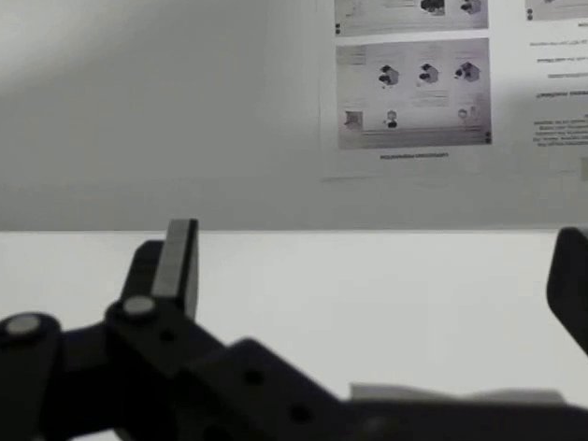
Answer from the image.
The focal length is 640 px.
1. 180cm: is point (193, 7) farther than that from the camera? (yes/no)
no
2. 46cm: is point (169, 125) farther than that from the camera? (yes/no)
yes
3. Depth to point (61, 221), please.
roughly 74.8cm
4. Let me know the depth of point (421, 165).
roughly 74.1cm
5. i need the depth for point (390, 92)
roughly 73.8cm
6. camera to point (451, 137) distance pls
roughly 73.9cm
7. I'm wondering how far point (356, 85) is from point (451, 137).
roughly 12.2cm
